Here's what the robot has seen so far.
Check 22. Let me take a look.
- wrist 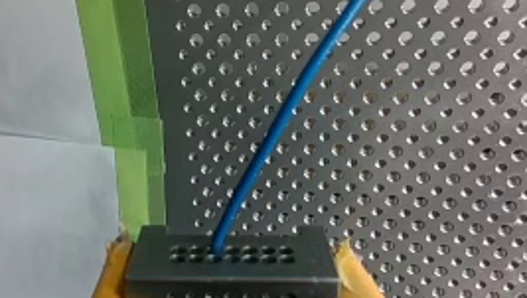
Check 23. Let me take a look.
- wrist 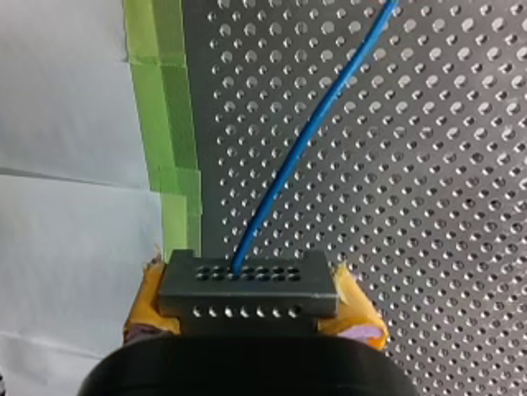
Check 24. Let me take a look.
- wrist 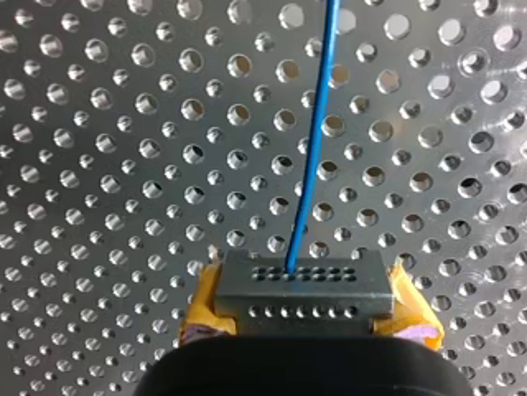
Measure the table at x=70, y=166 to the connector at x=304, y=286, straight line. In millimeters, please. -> about 161 mm
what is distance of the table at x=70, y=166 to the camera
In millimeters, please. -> about 239 mm
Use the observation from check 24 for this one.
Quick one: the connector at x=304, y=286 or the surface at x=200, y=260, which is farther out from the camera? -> the surface at x=200, y=260
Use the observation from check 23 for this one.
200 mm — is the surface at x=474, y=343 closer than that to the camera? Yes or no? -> no
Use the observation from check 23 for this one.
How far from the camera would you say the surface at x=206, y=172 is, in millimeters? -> about 453 mm
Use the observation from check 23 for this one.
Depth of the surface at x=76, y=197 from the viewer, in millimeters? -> about 494 mm
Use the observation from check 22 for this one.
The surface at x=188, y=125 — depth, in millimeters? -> about 444 mm
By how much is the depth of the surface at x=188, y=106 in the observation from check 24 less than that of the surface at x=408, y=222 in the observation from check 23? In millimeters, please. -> 222 mm
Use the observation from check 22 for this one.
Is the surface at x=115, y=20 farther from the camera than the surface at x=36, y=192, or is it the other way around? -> the surface at x=36, y=192
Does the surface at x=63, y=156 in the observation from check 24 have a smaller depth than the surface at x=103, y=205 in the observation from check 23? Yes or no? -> yes
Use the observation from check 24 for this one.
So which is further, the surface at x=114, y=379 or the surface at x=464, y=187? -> the surface at x=114, y=379
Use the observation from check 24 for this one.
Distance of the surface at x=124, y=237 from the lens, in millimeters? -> about 250 mm
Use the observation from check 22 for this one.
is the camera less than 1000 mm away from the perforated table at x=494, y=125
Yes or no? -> yes
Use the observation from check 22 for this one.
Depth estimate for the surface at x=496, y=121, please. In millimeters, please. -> about 413 mm
